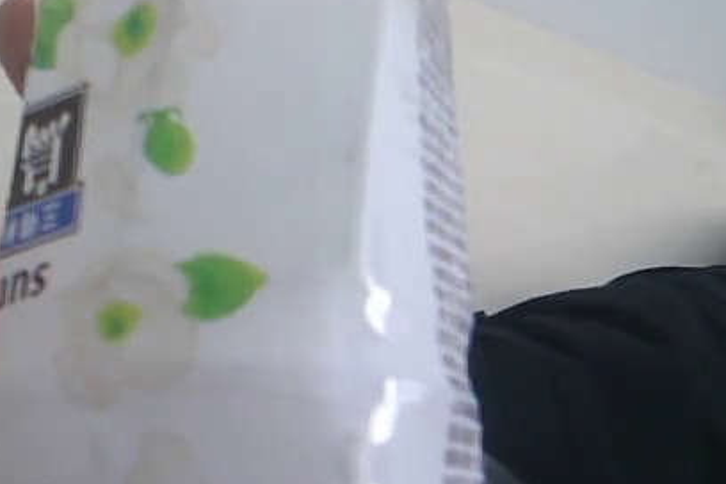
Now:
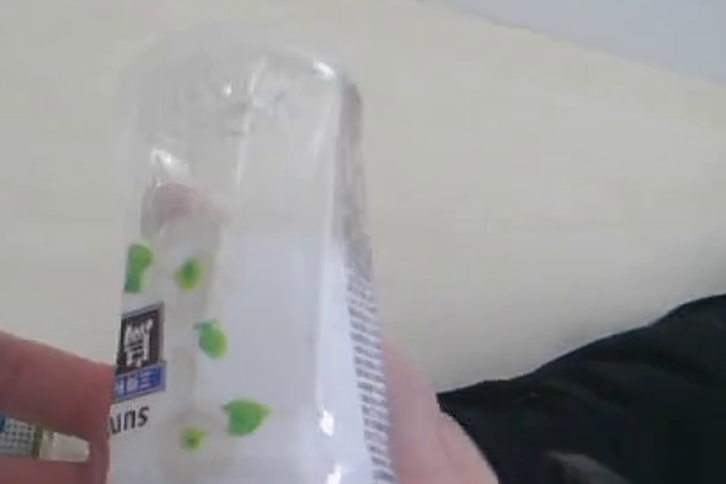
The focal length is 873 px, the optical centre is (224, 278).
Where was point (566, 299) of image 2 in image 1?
[502, 271]
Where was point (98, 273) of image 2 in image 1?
out of view
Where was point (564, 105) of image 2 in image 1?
[503, 71]
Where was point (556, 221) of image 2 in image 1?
[492, 188]
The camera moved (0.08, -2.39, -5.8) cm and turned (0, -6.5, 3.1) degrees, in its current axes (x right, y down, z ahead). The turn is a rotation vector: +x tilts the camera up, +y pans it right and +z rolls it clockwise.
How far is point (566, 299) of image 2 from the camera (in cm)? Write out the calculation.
Match in image 1: (502, 271)
Lens distortion: small
Corrected for the turn = (502, 271) rotated by (0, 6.5, -3.1) degrees = (615, 252)
Parallax in x = 615 − 566 = 49 px
Pixels from centre = 615 − 224 = 391 px
Depth = (focal length × move right − pixels from centre × move ahead) / parallax = (873 × 0.08 − 391 × (-5.8)) / 49 = (69.84 − (-2267.8)) / 49 = 2337.64 / 49 = 47.7 cm
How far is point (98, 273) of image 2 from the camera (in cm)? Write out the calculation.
Match in image 1: out of view, so can't triangulate
Estimated depth ≈ 36.5 cm
